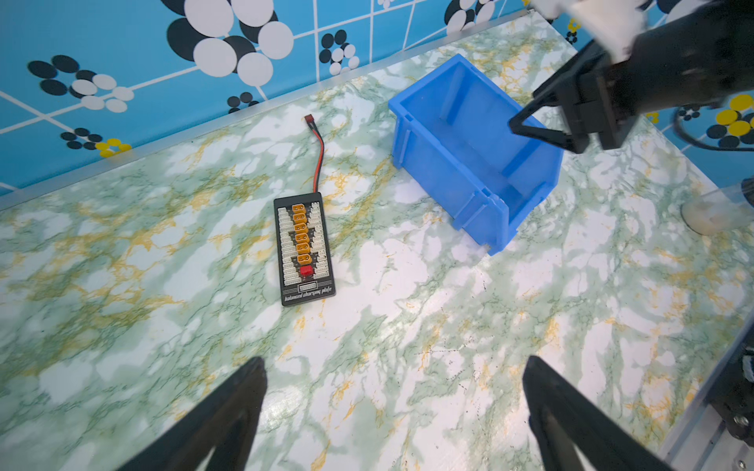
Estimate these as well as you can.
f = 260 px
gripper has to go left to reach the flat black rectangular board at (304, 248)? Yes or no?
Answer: yes
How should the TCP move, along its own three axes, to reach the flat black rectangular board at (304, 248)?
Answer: 11.2 centimeters to the left, 10.4 centimeters down, 24.3 centimeters forward
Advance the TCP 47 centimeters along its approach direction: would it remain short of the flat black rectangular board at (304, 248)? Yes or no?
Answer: no
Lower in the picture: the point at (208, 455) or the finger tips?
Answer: the point at (208, 455)
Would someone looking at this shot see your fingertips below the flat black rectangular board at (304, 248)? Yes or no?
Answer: yes
